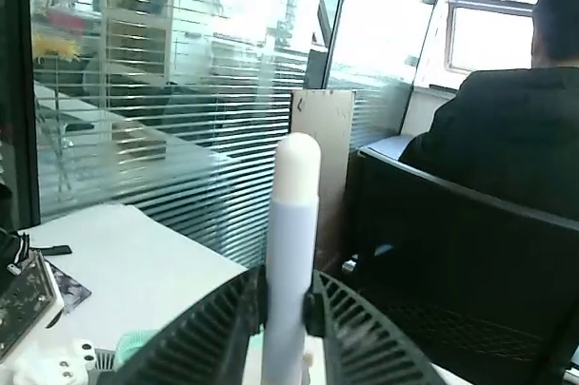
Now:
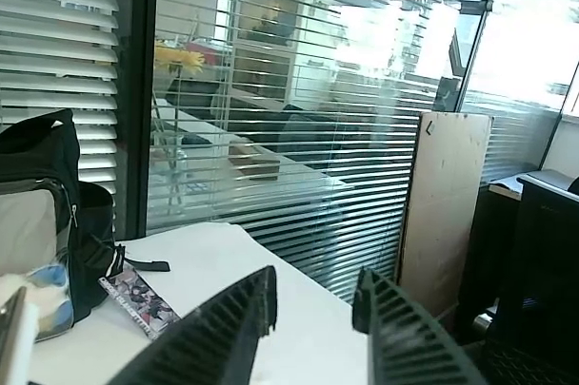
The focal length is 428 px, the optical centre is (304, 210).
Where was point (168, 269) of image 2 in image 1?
[69, 251]
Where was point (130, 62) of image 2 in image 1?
[9, 58]
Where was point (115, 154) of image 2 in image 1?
[0, 148]
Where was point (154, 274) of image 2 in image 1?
[58, 257]
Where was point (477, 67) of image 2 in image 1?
[339, 44]
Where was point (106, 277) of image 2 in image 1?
[14, 263]
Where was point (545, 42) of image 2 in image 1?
[395, 22]
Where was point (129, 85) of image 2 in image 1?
[8, 80]
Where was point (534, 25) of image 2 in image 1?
[385, 7]
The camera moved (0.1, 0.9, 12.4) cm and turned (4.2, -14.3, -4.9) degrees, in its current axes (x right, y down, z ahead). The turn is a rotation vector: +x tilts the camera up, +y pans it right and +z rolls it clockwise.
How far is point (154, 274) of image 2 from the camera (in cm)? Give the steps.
Match in image 1: (58, 257)
Lens distortion: small
Corrected for the turn = (58, 257) rotated by (-4.2, 14.3, 4.9) degrees = (179, 268)
Disparity in x = 179 − 154 = 25 px
Pixels from centre = 179 − 304 = -125 px
Depth = (focal length × move right − pixels from centre × move ahead) / disparity = (428 × 0.1 − (-125) × 12.4) / 25 = (42.8 − (-1550)) / 25 = 1592.8 / 25 = 63.7 cm
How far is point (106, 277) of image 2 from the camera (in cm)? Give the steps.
Match in image 1: (14, 263)
Lens distortion: small
Corrected for the turn = (14, 263) rotated by (-4.2, 14.3, 4.9) degrees = (144, 269)
Disparity in x = 144 − 106 = 38 px
Pixels from centre = 144 − 304 = -160 px
Depth = (focal length × move right − pixels from centre × move ahead) / disparity = (428 × 0.1 − (-160) × 12.4) / 38 = (42.8 − (-1984)) / 38 = 2026.8 / 38 = 53.3 cm
